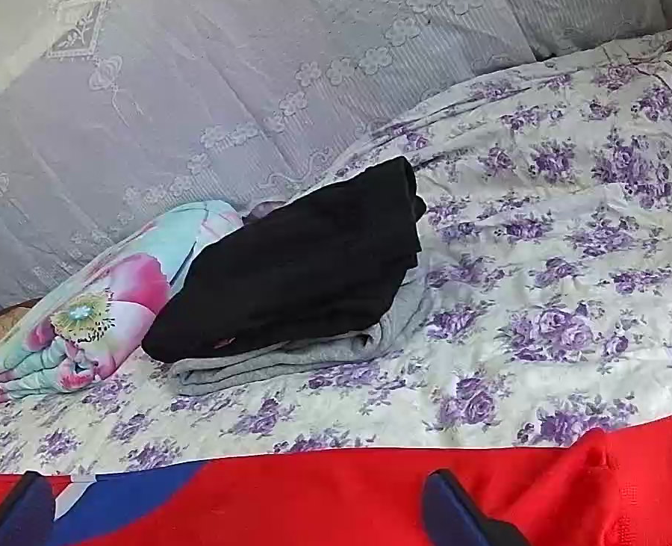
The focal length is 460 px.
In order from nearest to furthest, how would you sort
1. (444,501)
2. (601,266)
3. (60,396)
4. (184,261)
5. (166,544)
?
(444,501) → (166,544) → (601,266) → (60,396) → (184,261)

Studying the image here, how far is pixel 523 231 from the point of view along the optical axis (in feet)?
1.468

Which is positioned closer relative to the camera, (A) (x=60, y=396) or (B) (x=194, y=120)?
(A) (x=60, y=396)

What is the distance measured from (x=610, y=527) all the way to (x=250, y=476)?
0.679 feet

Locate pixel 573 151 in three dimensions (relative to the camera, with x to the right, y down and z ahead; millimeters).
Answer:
(269, -141, 456)

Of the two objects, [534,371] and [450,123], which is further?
[450,123]

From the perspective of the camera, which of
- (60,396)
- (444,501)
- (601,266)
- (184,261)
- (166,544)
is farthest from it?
(184,261)

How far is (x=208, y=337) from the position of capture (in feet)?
1.326

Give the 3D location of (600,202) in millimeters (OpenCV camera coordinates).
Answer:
(272, -81, 410)

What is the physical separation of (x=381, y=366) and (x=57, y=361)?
1.508 feet

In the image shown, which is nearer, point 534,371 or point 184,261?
point 534,371

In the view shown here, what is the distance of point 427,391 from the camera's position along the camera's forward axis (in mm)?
291

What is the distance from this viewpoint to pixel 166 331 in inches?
16.88

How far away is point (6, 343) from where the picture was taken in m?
0.662

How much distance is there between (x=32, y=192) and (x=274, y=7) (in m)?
0.708

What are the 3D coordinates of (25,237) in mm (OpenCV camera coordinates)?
(-773, -119, 976)

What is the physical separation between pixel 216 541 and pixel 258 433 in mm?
100

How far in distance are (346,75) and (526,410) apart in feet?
1.867

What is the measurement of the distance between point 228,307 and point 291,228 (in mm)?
103

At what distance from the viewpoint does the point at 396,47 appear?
60.7 centimetres

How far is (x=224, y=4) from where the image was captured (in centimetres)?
67.5

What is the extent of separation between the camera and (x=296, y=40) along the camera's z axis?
2.183ft

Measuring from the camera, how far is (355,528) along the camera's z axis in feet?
0.649
